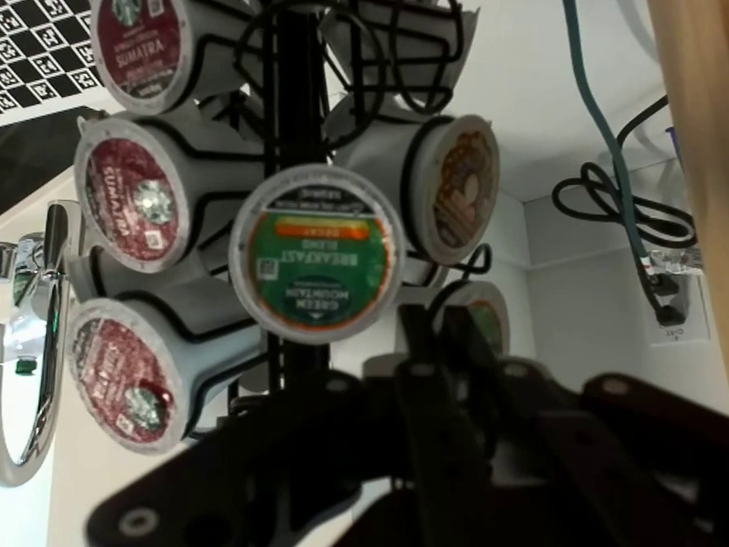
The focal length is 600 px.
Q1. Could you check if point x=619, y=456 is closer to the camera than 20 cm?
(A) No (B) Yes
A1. (B) Yes

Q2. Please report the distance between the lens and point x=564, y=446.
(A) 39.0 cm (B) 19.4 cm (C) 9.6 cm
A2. (C) 9.6 cm

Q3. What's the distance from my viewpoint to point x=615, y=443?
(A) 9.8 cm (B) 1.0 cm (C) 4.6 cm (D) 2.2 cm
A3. (A) 9.8 cm

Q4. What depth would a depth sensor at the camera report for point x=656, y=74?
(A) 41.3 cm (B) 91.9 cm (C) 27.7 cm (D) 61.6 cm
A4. (D) 61.6 cm

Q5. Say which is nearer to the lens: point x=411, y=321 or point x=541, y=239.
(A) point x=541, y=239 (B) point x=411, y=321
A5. (B) point x=411, y=321

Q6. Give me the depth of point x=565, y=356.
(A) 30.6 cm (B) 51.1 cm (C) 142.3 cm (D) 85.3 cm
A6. (D) 85.3 cm

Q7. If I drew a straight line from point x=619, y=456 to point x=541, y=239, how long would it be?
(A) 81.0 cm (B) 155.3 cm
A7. (A) 81.0 cm

